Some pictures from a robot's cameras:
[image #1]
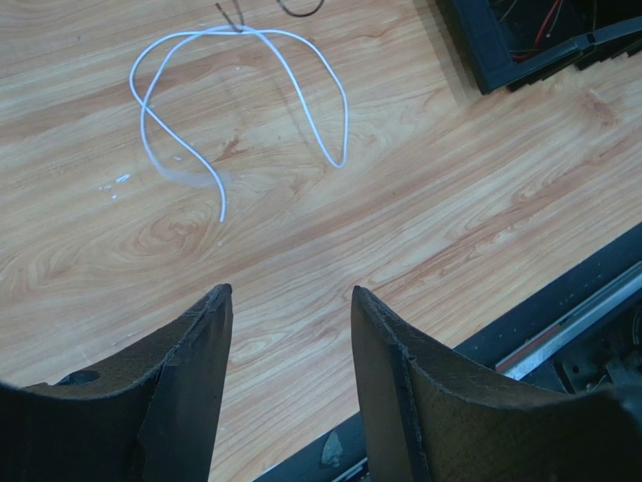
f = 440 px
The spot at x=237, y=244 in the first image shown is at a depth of 0.29 metres.
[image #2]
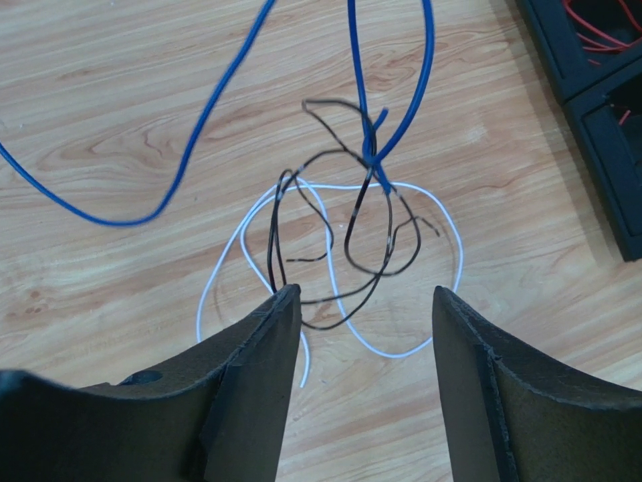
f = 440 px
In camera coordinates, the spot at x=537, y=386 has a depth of 0.07 metres.
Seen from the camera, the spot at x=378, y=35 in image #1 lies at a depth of 0.36 metres.
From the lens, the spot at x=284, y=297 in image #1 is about 0.30 metres away.
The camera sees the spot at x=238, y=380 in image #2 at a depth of 0.08 metres.
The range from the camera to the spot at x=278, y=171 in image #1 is 0.31 metres.
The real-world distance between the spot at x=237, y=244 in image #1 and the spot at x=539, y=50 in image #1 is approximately 0.33 metres.
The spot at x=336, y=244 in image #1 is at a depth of 0.32 metres.
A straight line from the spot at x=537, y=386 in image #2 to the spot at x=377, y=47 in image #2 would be 0.34 metres long.
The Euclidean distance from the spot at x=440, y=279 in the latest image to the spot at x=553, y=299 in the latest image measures 0.08 metres.
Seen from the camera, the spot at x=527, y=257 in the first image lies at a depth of 0.37 metres.
